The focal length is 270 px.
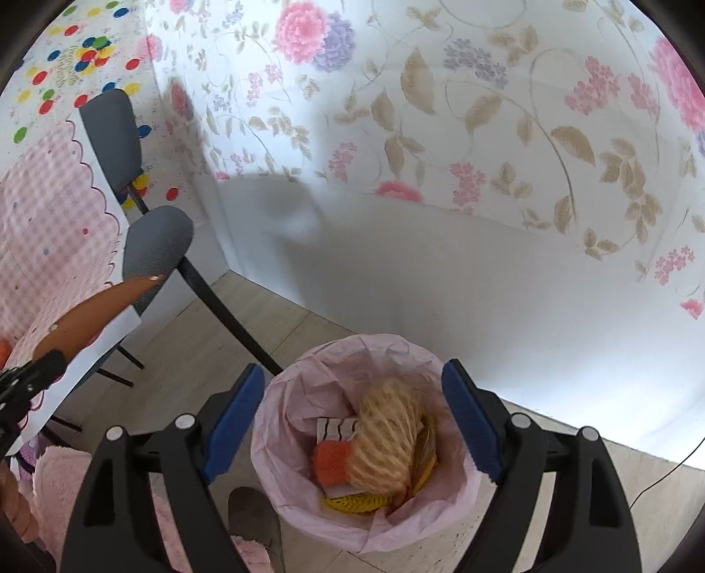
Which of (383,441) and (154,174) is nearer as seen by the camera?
(383,441)

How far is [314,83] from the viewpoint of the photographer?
296mm

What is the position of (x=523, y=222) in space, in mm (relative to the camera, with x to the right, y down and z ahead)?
(208, -90, 272)

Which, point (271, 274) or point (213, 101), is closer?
point (213, 101)

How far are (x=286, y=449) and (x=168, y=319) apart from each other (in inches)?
32.46

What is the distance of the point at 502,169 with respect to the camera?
24.9cm

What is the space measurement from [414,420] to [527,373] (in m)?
0.26

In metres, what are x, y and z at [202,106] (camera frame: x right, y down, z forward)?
(-0.355, -0.453, 0.451)

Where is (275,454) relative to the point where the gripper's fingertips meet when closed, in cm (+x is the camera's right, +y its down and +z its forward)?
(-9.5, 15.5, 15.3)

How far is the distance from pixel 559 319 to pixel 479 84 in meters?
0.33

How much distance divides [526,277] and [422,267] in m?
0.17

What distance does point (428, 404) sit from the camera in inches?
14.43

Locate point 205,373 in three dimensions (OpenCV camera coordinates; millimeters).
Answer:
(-426, 220, 686)

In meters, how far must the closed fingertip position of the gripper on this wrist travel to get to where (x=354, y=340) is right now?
0.23

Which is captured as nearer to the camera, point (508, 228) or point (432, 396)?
point (508, 228)

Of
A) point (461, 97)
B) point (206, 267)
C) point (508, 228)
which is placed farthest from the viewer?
point (206, 267)

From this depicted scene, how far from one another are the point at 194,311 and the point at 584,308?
1088mm

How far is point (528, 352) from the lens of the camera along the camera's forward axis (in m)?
0.39

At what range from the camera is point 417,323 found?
53.1 centimetres

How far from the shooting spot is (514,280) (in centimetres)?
33.1

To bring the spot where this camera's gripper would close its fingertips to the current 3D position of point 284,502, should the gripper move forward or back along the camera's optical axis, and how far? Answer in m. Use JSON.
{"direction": "forward", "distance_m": 0.094}

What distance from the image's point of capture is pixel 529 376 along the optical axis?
1.382 feet

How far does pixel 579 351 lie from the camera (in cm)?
31.5

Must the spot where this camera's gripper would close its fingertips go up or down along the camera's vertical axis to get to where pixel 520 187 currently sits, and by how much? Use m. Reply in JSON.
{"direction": "up", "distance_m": 0.161}

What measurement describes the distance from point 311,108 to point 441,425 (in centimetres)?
50.1

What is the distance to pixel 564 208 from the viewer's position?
225mm

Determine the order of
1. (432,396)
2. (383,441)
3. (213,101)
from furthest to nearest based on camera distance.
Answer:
(213,101) > (432,396) > (383,441)
